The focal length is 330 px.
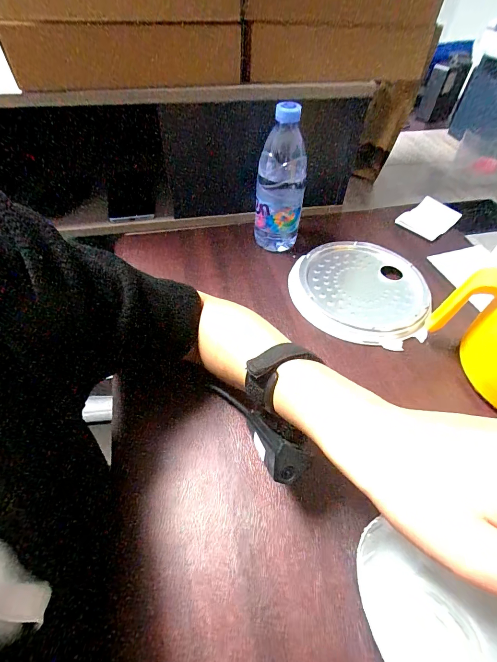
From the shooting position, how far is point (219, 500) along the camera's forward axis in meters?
0.303

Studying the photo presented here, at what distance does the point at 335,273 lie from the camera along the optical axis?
0.486 m

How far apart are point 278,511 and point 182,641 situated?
113mm

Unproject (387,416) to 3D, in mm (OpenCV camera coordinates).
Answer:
(80, 49, 188)

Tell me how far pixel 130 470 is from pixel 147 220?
0.403m

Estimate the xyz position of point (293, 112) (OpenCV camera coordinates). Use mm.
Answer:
(55, -265, 399)

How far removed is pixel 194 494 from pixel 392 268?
0.411 metres

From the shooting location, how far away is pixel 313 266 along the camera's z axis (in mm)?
488

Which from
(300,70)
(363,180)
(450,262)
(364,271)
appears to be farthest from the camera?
(363,180)

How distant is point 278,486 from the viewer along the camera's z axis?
1.012ft

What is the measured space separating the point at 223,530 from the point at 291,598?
7.2 centimetres

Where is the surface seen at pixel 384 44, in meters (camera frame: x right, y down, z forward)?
(0.192, -0.404, 0.464)

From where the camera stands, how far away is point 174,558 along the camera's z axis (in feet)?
0.893

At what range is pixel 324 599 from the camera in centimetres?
25.8

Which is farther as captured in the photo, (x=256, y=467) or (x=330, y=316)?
(x=330, y=316)

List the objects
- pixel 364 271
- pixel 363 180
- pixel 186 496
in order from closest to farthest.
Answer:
pixel 186 496 → pixel 364 271 → pixel 363 180

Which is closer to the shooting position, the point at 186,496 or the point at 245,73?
the point at 186,496

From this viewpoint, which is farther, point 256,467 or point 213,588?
point 256,467

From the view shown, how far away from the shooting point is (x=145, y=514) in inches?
11.49

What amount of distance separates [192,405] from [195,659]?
19.1 cm

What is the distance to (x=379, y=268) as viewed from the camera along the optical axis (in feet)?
1.638

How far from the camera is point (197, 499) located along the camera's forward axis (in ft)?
0.991

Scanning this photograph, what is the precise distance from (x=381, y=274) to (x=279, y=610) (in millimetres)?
420
